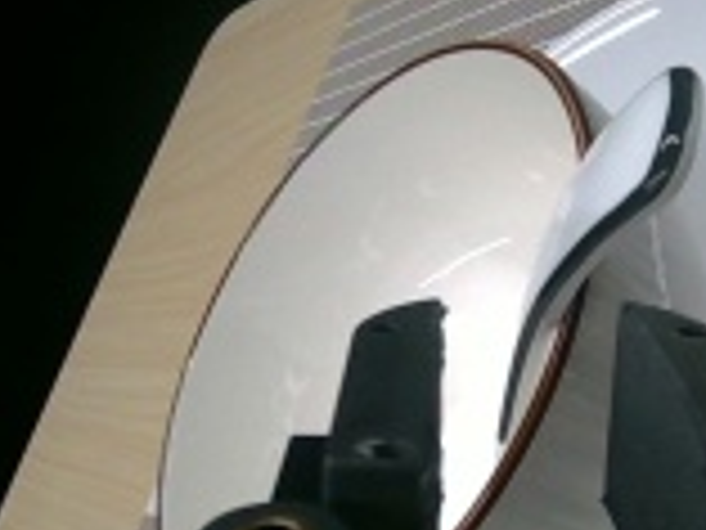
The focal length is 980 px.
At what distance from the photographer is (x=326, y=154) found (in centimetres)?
20.8

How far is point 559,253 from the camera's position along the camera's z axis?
92mm

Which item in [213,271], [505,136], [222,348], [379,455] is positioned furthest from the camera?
[213,271]

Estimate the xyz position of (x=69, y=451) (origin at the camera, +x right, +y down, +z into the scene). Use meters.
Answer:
(-0.134, 0.089, 0.472)

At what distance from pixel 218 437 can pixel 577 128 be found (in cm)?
10.3

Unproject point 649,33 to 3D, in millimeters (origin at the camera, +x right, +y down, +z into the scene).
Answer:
(70, -54, 226)

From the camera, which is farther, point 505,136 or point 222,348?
point 222,348

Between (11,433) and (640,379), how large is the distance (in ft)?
3.57

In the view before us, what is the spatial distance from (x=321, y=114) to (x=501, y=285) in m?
0.22

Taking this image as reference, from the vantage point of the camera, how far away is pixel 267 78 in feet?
1.58

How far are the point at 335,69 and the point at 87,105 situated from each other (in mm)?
785

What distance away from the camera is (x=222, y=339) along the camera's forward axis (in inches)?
8.37

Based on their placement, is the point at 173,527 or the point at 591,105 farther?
the point at 173,527

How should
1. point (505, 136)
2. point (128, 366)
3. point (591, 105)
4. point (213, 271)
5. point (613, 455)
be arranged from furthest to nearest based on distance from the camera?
point (128, 366), point (213, 271), point (505, 136), point (591, 105), point (613, 455)

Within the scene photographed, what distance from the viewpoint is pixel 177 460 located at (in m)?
0.20

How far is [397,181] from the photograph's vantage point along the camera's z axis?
204mm

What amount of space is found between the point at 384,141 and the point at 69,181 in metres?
0.98

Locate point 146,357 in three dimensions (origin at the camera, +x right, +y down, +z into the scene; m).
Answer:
(-0.093, 0.042, 0.448)

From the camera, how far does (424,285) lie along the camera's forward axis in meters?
0.21

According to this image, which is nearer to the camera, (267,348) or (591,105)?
(591,105)

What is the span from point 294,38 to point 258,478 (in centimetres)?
31.5

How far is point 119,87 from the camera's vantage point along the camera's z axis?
1.16 meters

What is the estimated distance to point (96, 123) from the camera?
1.14m
